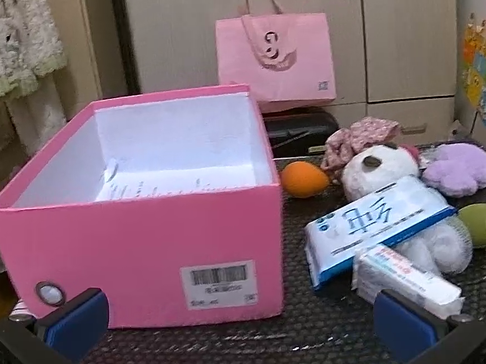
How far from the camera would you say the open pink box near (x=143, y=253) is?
I'd say 10.4 inches.

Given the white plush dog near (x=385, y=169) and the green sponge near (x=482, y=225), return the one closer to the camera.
The green sponge is closest.

